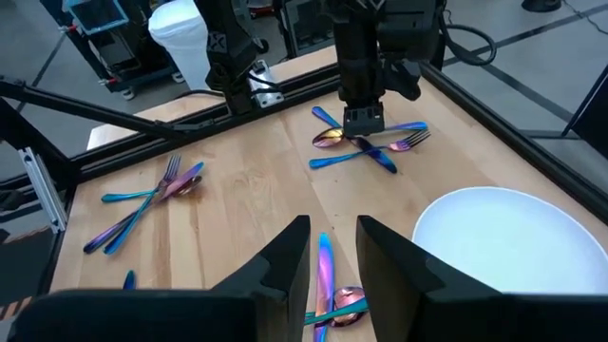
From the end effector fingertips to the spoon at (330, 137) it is 44.3 cm.
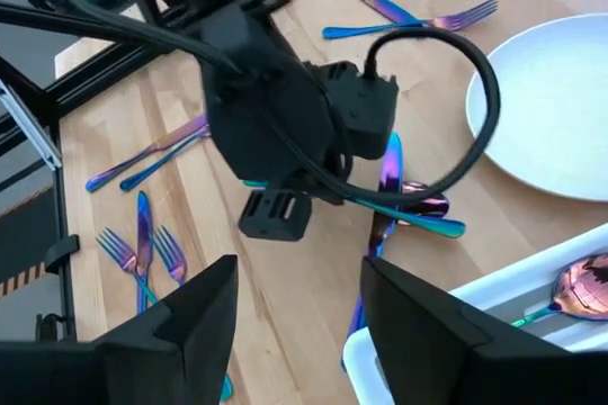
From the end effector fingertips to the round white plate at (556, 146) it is 34.1 cm.
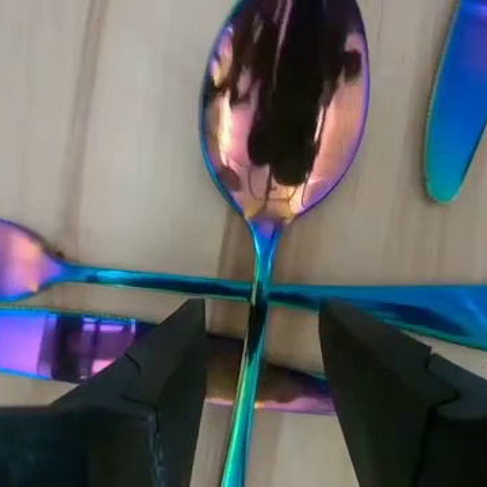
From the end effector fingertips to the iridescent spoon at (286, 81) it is 6.2 cm.
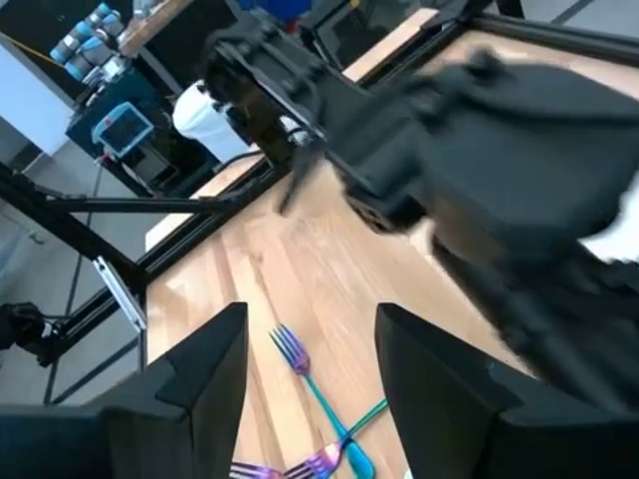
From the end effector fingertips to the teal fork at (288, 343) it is 42.4 cm.
